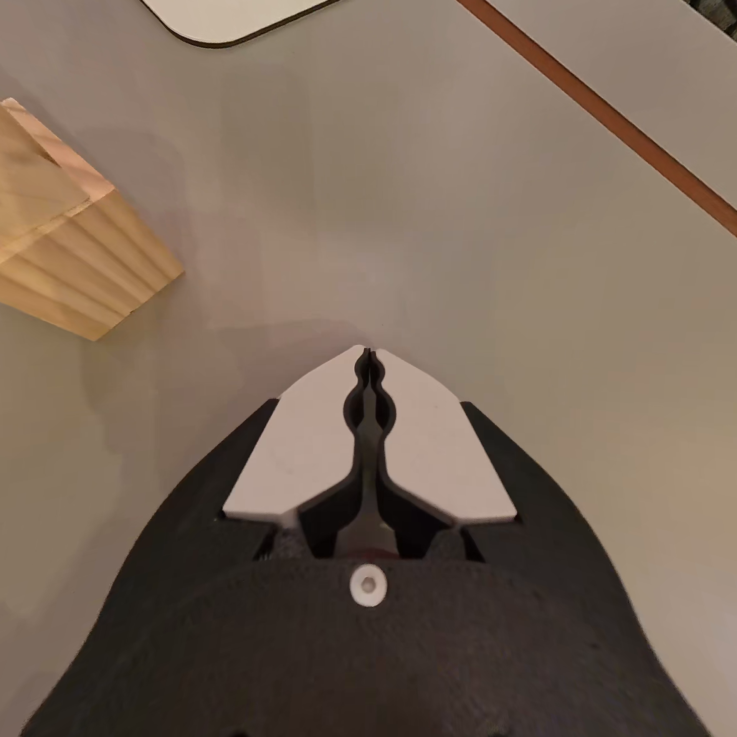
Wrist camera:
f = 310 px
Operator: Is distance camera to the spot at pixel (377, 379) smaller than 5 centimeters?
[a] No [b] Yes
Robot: [a] No
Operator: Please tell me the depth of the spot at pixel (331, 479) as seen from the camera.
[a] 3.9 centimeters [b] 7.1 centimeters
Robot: [b] 7.1 centimeters
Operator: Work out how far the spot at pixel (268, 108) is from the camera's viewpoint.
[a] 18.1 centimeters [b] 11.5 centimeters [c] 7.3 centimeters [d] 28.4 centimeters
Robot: [a] 18.1 centimeters
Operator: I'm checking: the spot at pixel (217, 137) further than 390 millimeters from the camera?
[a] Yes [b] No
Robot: [b] No
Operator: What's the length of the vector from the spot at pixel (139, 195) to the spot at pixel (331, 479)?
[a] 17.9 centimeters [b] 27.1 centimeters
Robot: [a] 17.9 centimeters
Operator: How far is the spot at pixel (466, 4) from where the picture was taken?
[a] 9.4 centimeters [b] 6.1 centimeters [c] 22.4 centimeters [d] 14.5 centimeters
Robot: [c] 22.4 centimeters
